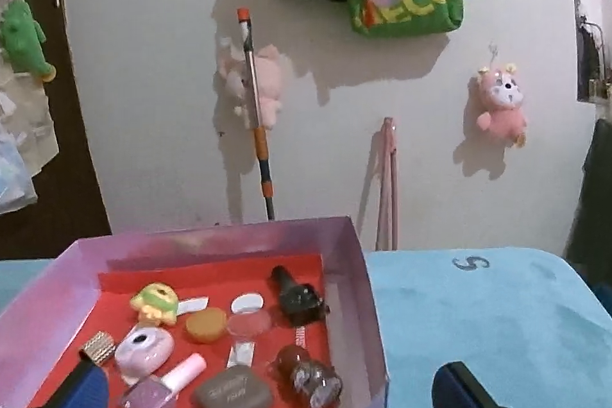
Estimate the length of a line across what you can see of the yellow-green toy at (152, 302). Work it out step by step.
Physical size ≈ 4.7 cm
Endpoints: (131, 297), (178, 308)
Apparent size = sqrt((178 - 131)^2 + (308 - 297)^2) = 48 px
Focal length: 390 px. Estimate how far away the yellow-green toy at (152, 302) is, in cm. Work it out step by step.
Distance = focal length * physical size / apparent size = 390 * 4.7 / 48 = 38.2 cm
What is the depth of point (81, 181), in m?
1.307
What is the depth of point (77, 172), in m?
1.278
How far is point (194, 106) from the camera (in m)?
1.212
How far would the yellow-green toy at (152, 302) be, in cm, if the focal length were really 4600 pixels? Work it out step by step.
Distance = focal length * physical size / apparent size = 4600 * 4.7 / 48 = 450.4 cm
